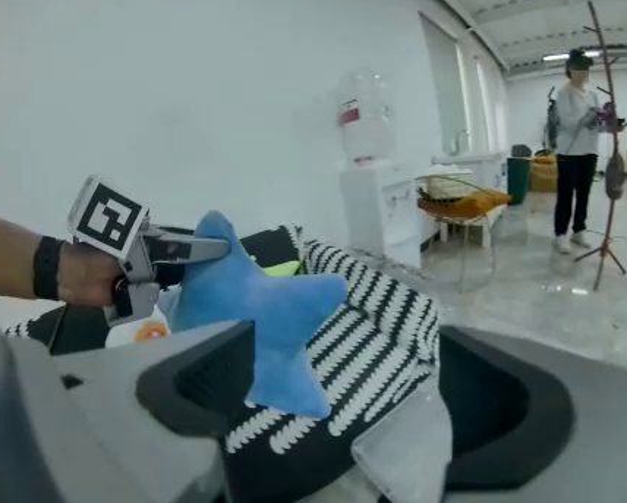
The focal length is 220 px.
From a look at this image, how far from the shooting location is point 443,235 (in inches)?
75.72

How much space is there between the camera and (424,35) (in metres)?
1.418

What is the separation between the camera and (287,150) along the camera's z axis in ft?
3.282

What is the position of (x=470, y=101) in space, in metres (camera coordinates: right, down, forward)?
(2.298, -2.186, 2.357)

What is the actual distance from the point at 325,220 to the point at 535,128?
222.81 inches

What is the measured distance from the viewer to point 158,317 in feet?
2.230

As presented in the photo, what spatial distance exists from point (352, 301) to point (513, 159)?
3055 millimetres

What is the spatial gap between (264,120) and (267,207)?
1.300 feet

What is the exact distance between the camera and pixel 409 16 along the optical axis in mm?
1272

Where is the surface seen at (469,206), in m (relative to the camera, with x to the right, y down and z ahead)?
(0.846, -0.231, 1.022)

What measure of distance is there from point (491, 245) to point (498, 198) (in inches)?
30.24

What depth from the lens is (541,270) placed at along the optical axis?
108.1 cm

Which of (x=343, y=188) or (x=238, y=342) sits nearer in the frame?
(x=238, y=342)

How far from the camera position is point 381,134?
3.255ft

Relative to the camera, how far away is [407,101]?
4.640 ft

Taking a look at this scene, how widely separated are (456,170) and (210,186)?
1.302m

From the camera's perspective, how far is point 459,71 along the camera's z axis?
2.108 metres

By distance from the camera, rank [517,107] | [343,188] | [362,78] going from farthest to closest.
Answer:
[517,107] → [343,188] → [362,78]

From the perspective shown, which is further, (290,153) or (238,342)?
(290,153)

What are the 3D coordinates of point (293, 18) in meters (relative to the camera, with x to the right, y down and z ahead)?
(-0.157, -1.226, 0.831)

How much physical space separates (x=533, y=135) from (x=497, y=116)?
123.1 centimetres

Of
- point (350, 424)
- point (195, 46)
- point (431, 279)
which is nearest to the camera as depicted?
point (350, 424)

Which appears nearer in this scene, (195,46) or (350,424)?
(350,424)
